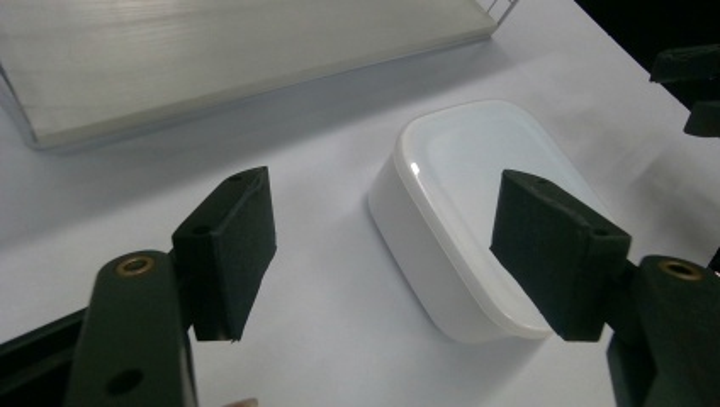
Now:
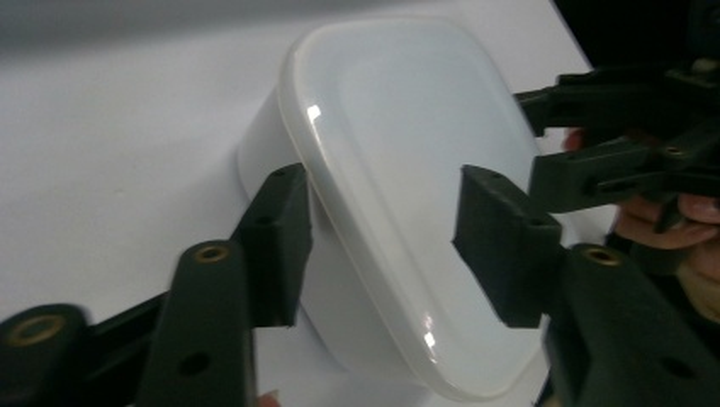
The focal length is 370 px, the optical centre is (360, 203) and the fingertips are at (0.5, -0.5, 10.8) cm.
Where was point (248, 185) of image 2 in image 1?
[378, 220]
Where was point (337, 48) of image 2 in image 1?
[427, 130]
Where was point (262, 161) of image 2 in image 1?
[385, 201]
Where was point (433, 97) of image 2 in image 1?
[493, 151]
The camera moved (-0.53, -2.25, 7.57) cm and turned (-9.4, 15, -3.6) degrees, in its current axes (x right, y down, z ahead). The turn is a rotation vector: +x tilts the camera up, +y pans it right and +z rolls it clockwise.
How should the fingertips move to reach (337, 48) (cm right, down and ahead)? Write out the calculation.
Same point in image 1: (427, 130)
Lens distortion: small, but there's too little parallax to triangulate reliably
Estimated depth: about 10.7 cm
Right of the camera = (x - centre x) * depth / focal length = (337 - 360) * 10.7 / 370 = -0.7 cm
Down from the camera = (y - centre y) * depth / focal length = (48 - 203) * 10.7 / 370 = -4.5 cm
From the fingertips = (right, down, depth) - fingertips = (-0.7, -4.5, 10.7) - (0.5, -0.5, 10.8) = (-1.2, -4.0, -0.1) cm
If I closed now, would that point be between the fingertips? no
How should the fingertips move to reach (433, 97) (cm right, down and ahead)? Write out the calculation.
Same point in image 1: (493, 151)
Lens distortion: small
Without the rotation = (493, 151) rotated by (9.4, -15, 3.6) degrees = (398, 97)
Parallax in x = 398 - 433 = -35 px
Pixels from centre = 398 - 360 = 38 px
Depth = (focal length * move right - pixels from centre * move ahead) / parallax = (370 * (-0.53) - 38 * 7.57) / (-35) = (-196.1 - 287.66) / (-35) = -483.76 / (-35) = 13.8 cm
Right of the camera = (x - centre x) * depth / focal length = (433 - 360) * 13.8 / 370 = 2.7 cm
Down from the camera = (y - centre y) * depth / focal length = (97 - 203) * 13.8 / 370 = -4.0 cm
From the fingertips = (right, down, depth) - fingertips = (2.7, -4.0, 13.8) - (0.5, -0.5, 10.8) = (2.2, -3.5, 3.0) cm
If I closed now, would that point be between the fingertips? no
